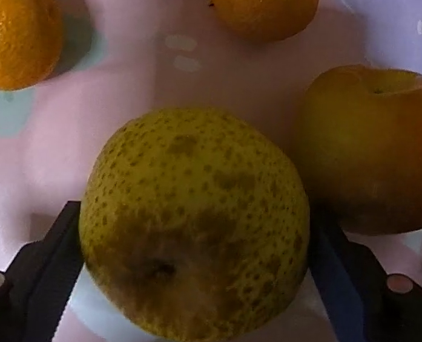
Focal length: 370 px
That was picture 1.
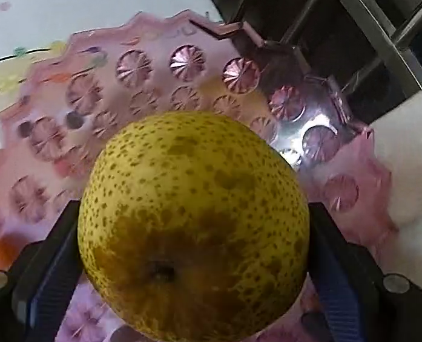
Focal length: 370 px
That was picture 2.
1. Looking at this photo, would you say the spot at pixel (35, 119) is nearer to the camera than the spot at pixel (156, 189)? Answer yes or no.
No
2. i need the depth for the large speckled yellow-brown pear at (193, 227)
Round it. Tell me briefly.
About 9 centimetres.
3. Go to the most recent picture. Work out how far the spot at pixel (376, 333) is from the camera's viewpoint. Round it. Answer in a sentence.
The depth is 7 centimetres.
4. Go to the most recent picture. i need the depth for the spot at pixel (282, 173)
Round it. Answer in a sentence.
The depth is 10 centimetres.
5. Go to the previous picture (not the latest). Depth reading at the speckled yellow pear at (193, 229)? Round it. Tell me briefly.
Approximately 8 centimetres.
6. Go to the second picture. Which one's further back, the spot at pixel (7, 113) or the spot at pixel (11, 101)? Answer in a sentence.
The spot at pixel (11, 101) is more distant.
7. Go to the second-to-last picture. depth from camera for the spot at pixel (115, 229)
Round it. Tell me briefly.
Roughly 9 centimetres from the viewpoint.
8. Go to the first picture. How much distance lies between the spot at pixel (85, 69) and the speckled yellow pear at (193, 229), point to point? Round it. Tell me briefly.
Just about 8 centimetres.
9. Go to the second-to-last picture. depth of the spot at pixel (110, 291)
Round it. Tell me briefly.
10 centimetres or so.
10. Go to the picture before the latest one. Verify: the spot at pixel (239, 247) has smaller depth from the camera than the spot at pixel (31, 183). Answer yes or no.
Yes
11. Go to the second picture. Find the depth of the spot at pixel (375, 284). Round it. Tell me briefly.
Roughly 8 centimetres.
